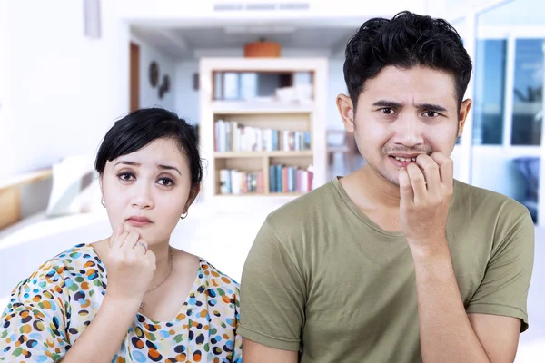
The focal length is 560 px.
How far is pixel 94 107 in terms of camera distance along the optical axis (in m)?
7.93

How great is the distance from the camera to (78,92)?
7.36 meters

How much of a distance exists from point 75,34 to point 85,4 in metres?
0.50

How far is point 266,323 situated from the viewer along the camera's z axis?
1.12 metres

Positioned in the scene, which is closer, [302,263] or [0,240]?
[302,263]

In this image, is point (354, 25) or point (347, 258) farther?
point (354, 25)

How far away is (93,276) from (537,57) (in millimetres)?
5665

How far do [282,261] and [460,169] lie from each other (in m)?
5.79

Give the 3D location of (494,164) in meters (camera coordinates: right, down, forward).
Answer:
(2.46, -0.19, 6.18)

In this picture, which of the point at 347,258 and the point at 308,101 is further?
the point at 308,101

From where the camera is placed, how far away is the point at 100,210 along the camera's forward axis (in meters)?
5.84

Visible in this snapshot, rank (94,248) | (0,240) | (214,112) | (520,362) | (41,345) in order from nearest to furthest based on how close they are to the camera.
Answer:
(41,345) < (94,248) < (520,362) < (0,240) < (214,112)

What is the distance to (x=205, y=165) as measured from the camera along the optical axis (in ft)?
4.82

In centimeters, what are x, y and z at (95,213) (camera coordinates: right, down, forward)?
(-179, 33, 566)

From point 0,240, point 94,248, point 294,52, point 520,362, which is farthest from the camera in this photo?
point 294,52

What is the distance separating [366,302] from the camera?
1.14 m

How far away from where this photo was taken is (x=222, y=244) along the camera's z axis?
4.14 m

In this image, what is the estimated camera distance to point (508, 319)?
1096 millimetres

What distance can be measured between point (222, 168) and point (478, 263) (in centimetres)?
567

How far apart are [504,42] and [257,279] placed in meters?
5.71

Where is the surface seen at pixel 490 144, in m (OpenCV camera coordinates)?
(2.43, -0.41, 6.23)

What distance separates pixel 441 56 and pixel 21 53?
5.43 m

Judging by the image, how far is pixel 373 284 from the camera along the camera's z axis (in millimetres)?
1142
